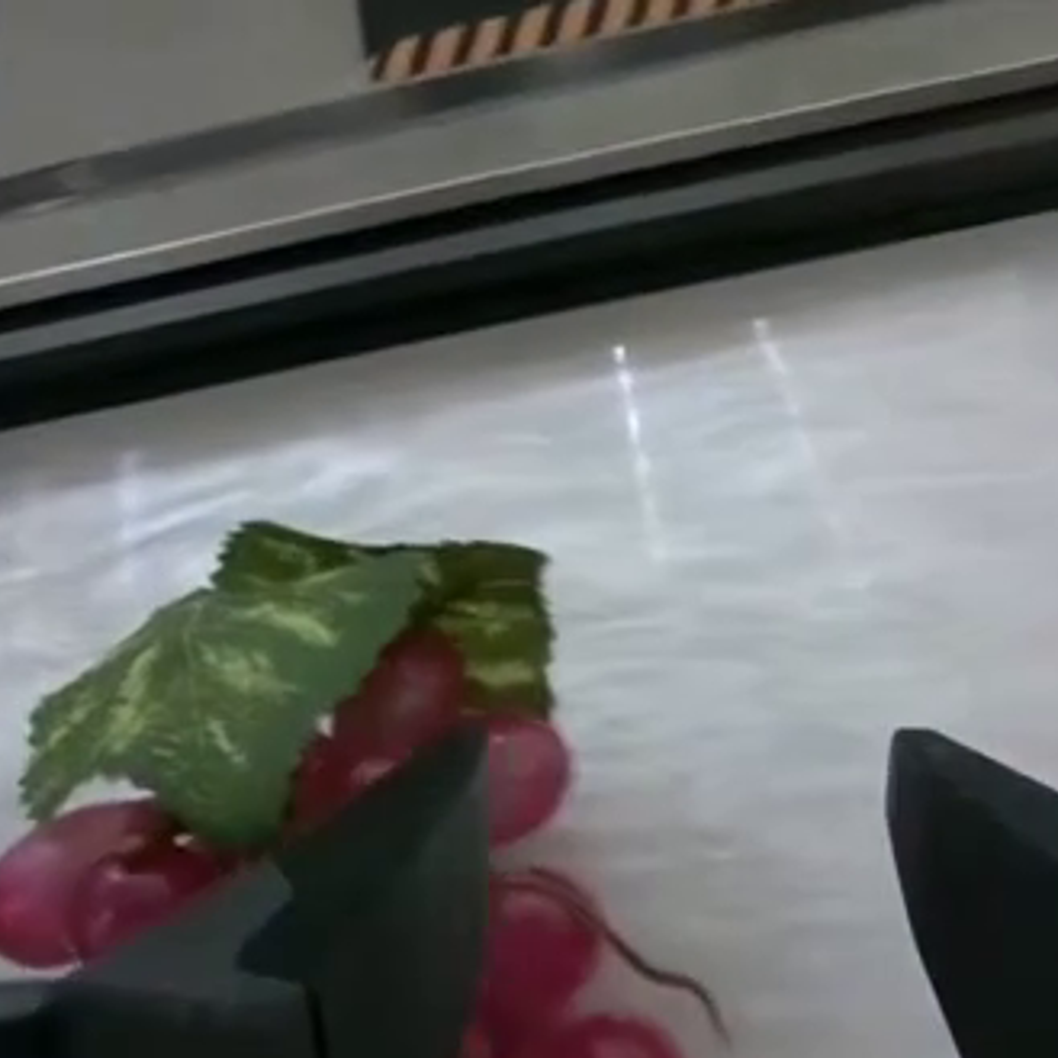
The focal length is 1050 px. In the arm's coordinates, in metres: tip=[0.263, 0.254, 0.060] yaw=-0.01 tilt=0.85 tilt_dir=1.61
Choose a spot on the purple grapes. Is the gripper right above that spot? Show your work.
Purple grapes: pixel (535, 953)
Where the gripper would land: (688, 881)
Offset right in the picture ≈ -0.018 m
Offset up in the picture ≈ -0.016 m
Picture right, in the arm's axes = (cos(yaw), sin(yaw)) = (cos(-0.01), sin(-0.01)) = (1.000, -0.010)
Picture up, in the arm's axes = (-sin(yaw), cos(yaw)) = (0.010, 1.000)
Move = offset right · picture right + offset up · picture up = -0.018 · (1.000, -0.010) + (-0.016) · (0.010, 1.000) = (-0.018, -0.016) m
Goal = tip + move = (0.263, 0.254) + (-0.018, -0.016) = (0.245, 0.238) m
Length of the move = √((-0.018)² + (-0.016)²) = 0.024 m
Lined up (within 0.02 m)? 0.024 ≥ 0.02, so no
